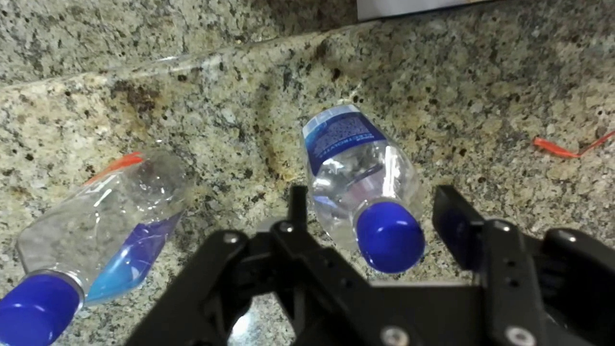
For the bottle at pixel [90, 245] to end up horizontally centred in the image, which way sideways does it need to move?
right
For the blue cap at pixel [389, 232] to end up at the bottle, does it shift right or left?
left
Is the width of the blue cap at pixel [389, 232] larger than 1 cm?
Yes
